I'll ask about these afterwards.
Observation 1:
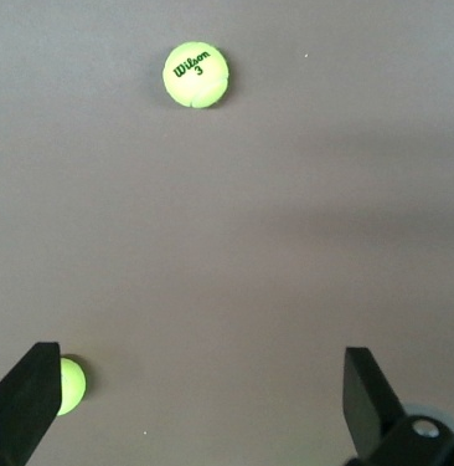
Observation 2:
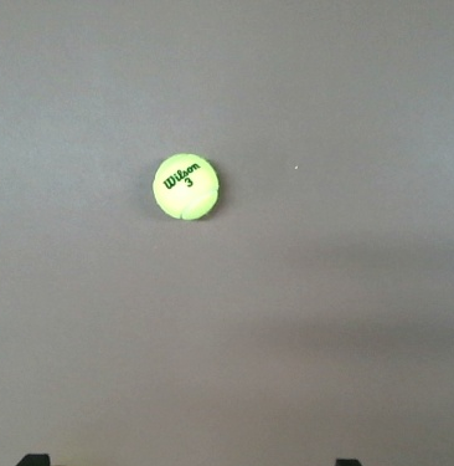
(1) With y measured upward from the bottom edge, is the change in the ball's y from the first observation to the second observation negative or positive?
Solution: negative
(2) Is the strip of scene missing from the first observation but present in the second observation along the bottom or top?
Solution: top
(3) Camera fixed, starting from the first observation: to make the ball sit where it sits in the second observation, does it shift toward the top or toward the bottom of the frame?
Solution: toward the bottom
